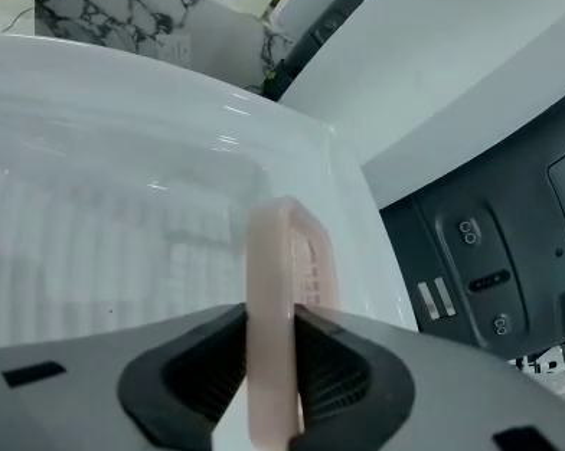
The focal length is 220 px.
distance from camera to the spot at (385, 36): 195 millimetres
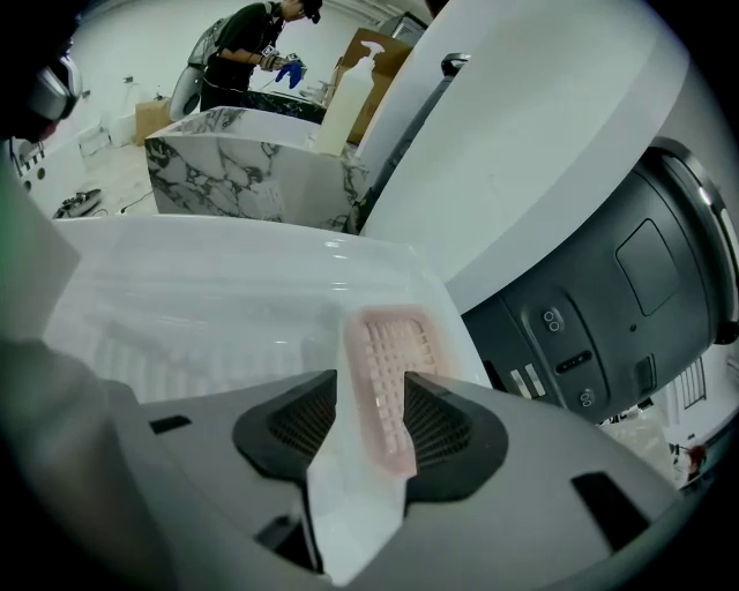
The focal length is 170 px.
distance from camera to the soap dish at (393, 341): 145 millimetres
